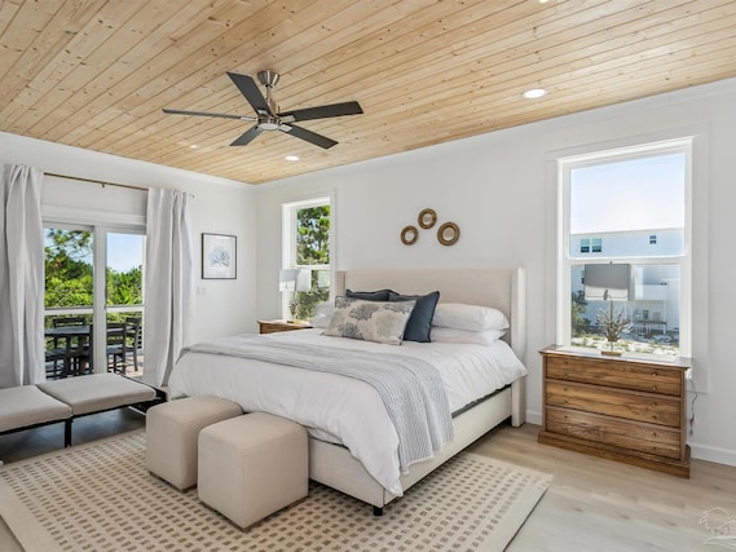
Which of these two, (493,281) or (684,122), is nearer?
(684,122)

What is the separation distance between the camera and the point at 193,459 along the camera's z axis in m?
2.65

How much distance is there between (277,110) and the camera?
9.83ft

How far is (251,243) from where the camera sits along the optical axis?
6500 millimetres

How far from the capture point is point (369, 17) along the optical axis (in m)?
2.31

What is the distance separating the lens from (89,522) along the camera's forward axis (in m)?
2.31

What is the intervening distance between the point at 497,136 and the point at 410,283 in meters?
1.63

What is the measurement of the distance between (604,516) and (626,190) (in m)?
2.46

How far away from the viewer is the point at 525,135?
13.3ft

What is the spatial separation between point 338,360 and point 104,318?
350 cm

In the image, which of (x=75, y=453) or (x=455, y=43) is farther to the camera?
(x=75, y=453)

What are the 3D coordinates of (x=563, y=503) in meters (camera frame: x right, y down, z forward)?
(1.11, 1.30, 2.60)

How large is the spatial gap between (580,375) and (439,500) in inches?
58.6

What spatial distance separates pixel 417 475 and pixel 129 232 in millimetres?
4395

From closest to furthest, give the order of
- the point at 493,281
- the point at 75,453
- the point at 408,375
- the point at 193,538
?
the point at 193,538, the point at 408,375, the point at 75,453, the point at 493,281

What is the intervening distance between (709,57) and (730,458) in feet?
8.58

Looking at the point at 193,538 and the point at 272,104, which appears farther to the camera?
the point at 272,104

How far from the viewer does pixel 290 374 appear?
107 inches

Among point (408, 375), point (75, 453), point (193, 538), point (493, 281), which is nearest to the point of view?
point (193, 538)

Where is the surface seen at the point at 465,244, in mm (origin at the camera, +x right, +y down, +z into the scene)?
(945, -303, 4424)

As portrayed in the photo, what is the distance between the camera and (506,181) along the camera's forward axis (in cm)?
417

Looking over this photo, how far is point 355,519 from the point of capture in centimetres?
240

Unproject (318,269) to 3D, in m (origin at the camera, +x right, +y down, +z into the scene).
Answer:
(-0.64, -0.08, 5.87)
